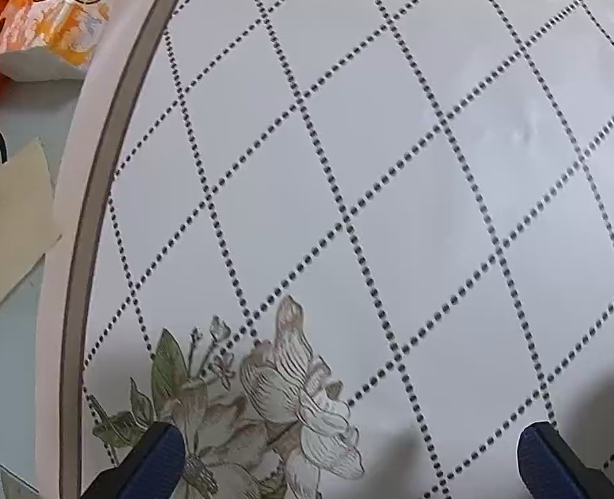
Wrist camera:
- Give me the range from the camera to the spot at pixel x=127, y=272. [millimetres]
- The spot at pixel x=127, y=272 sits about 282 mm away.
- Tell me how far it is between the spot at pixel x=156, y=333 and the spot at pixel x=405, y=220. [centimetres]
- It comes to 18 cm.
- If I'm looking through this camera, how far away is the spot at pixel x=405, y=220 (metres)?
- That's 0.24 m.
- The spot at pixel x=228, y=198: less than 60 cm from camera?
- Yes
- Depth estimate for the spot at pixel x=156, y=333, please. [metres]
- Around 0.27 m.
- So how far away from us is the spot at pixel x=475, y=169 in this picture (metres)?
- It's 0.23 m away.
